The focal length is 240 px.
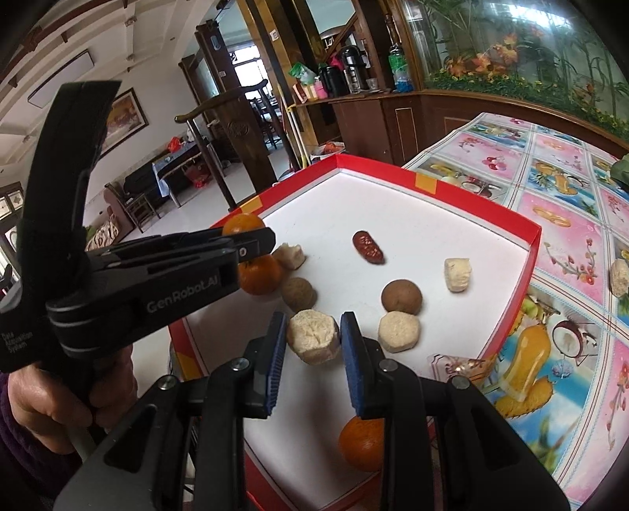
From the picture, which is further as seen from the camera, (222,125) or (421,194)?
(222,125)

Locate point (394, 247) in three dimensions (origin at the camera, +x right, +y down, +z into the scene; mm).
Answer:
(68, -9, 189)

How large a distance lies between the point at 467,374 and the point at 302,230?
188 mm

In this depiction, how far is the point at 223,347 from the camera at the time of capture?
6.45 inches

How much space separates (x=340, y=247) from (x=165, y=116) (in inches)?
194.37

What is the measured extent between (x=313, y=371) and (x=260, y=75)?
483.2 cm

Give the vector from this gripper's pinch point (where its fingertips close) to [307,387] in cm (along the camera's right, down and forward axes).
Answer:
(-0.4, 3.9, -0.1)

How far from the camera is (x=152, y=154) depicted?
11.406ft

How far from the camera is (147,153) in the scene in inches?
134.19

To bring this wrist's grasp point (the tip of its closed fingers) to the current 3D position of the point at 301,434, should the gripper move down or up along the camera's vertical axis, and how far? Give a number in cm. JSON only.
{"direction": "down", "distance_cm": 6.1}

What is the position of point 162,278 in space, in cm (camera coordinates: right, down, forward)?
(-4.9, 0.6, 6.8)

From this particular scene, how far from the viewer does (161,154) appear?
297.6 cm

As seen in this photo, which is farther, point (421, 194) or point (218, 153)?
point (218, 153)

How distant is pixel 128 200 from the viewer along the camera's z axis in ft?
9.740

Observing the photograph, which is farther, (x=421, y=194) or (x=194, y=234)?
(x=421, y=194)

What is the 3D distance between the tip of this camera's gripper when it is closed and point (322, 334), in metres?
0.020

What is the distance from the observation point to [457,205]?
0.633 feet

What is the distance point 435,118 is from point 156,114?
4587 mm

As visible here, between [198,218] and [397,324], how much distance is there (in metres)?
2.667

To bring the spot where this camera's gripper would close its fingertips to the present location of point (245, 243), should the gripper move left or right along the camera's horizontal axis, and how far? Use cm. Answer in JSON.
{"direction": "left", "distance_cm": 3.9}

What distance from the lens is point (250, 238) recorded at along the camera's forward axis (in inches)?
5.83

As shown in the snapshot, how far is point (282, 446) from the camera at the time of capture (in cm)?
10.6

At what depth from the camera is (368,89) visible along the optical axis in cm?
127.7

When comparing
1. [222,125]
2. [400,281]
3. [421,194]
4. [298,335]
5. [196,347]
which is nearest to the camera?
[298,335]

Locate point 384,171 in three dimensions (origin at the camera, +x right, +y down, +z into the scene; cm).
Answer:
(8.1, -9.7, 24.8)

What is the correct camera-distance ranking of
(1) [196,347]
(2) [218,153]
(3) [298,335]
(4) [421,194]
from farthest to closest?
(2) [218,153], (4) [421,194], (1) [196,347], (3) [298,335]

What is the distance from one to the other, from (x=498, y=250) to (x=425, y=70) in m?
1.405
